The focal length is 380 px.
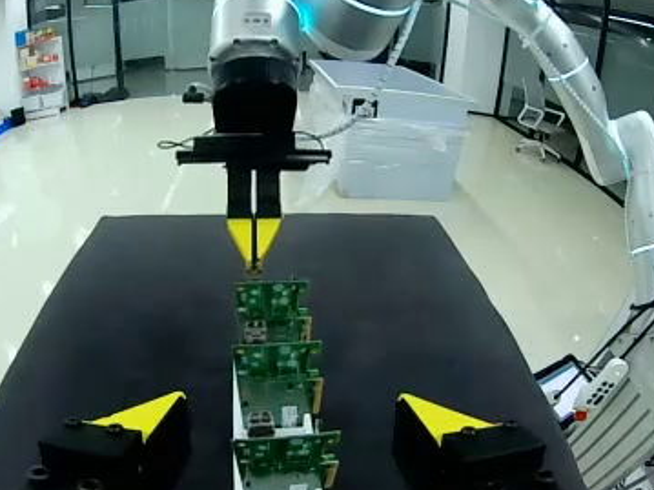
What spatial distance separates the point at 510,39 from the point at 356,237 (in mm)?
5734

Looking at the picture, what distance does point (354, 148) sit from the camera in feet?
8.029

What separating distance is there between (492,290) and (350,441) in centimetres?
184.5

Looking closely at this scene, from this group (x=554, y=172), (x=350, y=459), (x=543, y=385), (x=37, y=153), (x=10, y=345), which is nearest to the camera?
(x=350, y=459)

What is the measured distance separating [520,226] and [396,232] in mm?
2349

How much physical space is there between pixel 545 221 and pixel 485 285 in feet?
4.307

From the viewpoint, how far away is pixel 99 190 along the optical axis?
2.522 metres

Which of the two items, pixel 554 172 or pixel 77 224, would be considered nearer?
pixel 77 224

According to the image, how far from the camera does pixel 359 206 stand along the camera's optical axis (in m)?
2.581

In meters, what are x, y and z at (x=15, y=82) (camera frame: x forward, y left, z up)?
(3.895, 4.544, 2.483)

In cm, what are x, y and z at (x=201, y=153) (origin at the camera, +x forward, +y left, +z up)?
(31.4, 10.8, 8.0)

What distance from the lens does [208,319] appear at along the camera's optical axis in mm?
489

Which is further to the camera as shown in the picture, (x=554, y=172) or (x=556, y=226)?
(x=554, y=172)

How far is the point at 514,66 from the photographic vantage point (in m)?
4.891

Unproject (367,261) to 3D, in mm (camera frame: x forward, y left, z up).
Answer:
(638, -67, -27)

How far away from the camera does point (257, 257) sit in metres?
0.308

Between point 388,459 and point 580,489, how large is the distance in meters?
0.232

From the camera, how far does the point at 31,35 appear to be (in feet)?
12.319

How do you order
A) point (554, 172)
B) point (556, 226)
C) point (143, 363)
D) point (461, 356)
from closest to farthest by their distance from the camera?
point (143, 363) → point (461, 356) → point (556, 226) → point (554, 172)

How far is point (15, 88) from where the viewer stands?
3.914m

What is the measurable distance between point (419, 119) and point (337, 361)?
2284 millimetres

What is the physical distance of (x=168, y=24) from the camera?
451.9 centimetres

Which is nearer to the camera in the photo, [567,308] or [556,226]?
[567,308]
